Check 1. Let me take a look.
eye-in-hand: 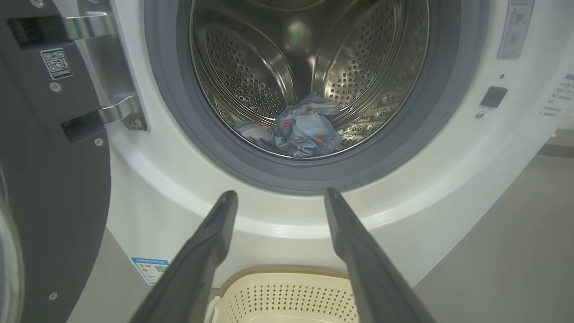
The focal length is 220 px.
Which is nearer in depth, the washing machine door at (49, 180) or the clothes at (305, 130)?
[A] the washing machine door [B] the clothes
A
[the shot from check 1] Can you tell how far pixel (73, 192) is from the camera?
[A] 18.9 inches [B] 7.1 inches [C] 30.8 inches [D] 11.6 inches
B
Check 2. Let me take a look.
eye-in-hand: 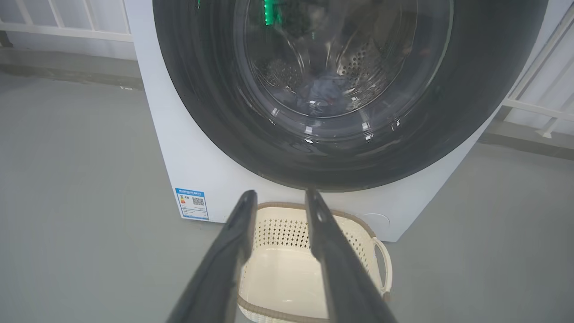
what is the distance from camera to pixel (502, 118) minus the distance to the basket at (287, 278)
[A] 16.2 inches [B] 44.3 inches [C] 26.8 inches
C
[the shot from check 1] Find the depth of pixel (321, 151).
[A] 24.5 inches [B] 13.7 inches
B
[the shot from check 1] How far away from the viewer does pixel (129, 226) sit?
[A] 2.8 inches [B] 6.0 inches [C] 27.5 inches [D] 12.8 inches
D
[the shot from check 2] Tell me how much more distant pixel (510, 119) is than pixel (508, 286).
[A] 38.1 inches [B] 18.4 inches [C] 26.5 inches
C
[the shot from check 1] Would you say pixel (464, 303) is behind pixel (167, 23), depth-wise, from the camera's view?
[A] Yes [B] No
A
